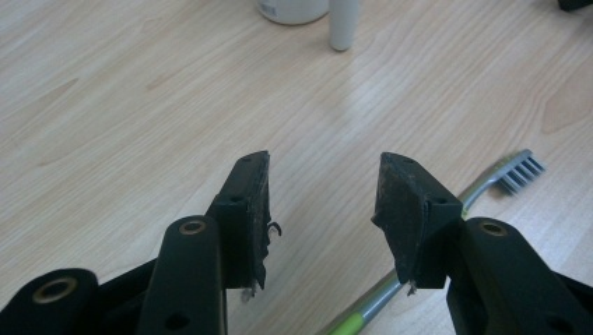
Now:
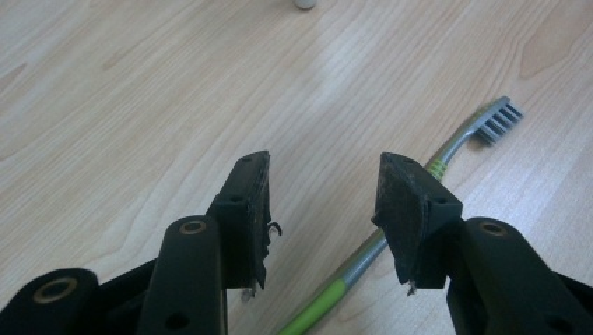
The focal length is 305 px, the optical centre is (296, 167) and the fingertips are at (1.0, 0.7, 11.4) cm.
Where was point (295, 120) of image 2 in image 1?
[323, 154]
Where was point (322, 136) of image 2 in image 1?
[348, 171]
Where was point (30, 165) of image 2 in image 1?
[69, 172]
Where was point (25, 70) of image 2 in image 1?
[76, 84]
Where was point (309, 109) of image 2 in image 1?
[337, 144]
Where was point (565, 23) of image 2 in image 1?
[586, 84]
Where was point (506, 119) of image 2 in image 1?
[528, 171]
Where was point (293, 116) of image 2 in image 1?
[321, 149]
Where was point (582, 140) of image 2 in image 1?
out of view
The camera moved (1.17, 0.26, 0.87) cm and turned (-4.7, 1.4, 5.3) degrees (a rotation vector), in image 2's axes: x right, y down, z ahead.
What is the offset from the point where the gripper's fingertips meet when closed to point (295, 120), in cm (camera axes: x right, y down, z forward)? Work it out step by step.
Match in image 1: (323, 154)
Lens distortion: small
Corrected for the turn = (323, 154) rotated by (4.7, -1.4, -5.3) degrees = (313, 127)
Parallax in x = 313 − 295 = 18 px
Pixels from centre = 313 − 296 = 17 px
Depth = (focal length × move right − pixels from centre × move ahead) ÷ parallax = (305 × 1.17 − 17 × 0.87) ÷ 18 = (356.85 − 14.79) ÷ 18 = 342.06 ÷ 18 = 19.0 cm
Right of the camera = (x − centre x) × depth ÷ focal length = (295 − 296) × 19.0 ÷ 305 = -0.1 cm
Down from the camera = (y − centre y) × depth ÷ focal length = (120 − 167) × 19.0 ÷ 305 = -2.9 cm
Offset = (right, down, depth) − fingertips = (-0.1, -2.9, 19.0) − (1.0, 0.7, 11.4) = (-1.1, -3.6, 7.6) cm
Between the fingers? no
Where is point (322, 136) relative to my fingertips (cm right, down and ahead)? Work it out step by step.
Match in image 1: (348, 171)
Lens distortion: small
Corrected for the turn = (348, 171) rotated by (4.7, -1.4, -5.3) degrees = (339, 142)
Parallax in x = 339 − 322 = 17 px
Pixels from centre = 339 − 296 = 43 px
Depth = (focal length × move right − pixels from centre × move ahead) ÷ parallax = (305 × 1.17 − 43 × 0.87) ÷ 17 = (356.85 − 37.41) ÷ 17 = 319.44 ÷ 17 = 18.8 cm
Right of the camera = (x − centre x) × depth ÷ focal length = (322 − 296) × 18.8 ÷ 305 = 1.6 cm
Down from the camera = (y − centre y) × depth ÷ focal length = (136 − 167) × 18.8 ÷ 305 = -1.9 cm
Offset = (right, down, depth) − fingertips = (1.6, -1.9, 18.8) − (1.0, 0.7, 11.4) = (0.6, -2.6, 7.4) cm
Between the fingers? no
